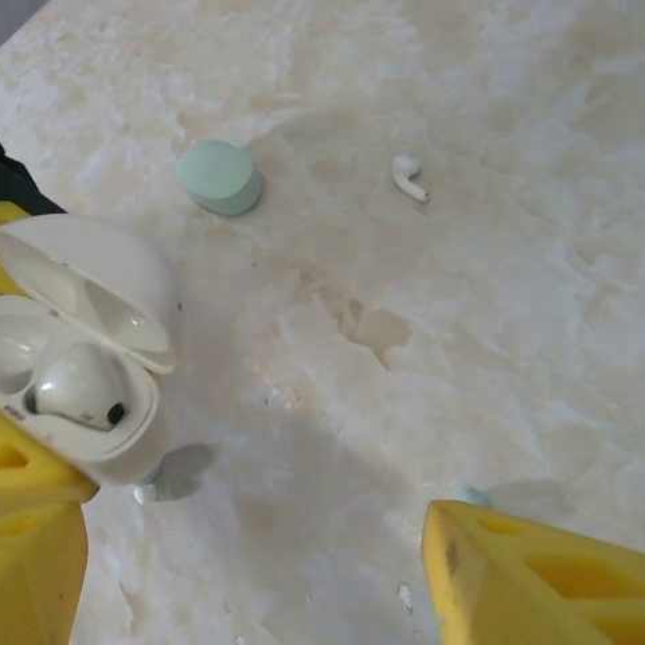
If this picture were projected onto a translucent screen, which side would the pale green pebble case at <217, 171> be on for someone watching from behind it: right or left? Answer: Right.
Pushed sideways the short way to the frame's border, which border does the pale green pebble case at <217, 171> hit, left or right? Answer: Left.
If the gripper must move away from the tiny white earbud at <405, 167>, should it shift left or right in this view? Answer: Left.
